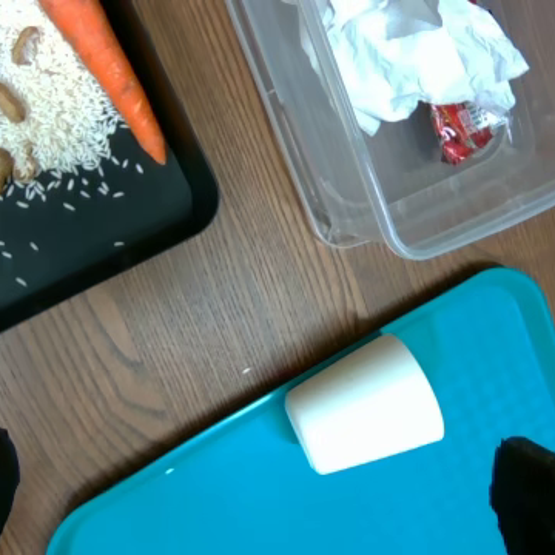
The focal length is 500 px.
With x increasing to the right across the image, is the x-coordinate of the white cup greater than that of the red wrapper?
no
Scanning the photo from top to bottom, which of the carrot or the white cup would you reach first?
the carrot
To shift the view from the carrot toward the white cup, should the camera pan left or right?
right
Turn the image a quarter turn anticlockwise: which of the carrot or the white cup is then nearer the right-hand edge?
the white cup
Is it false or true that the red wrapper lies on the side of the carrot opposite the left?
true
Would the black tray near (70, 264) appear on the left or right if this photo were shown mirrored?
right
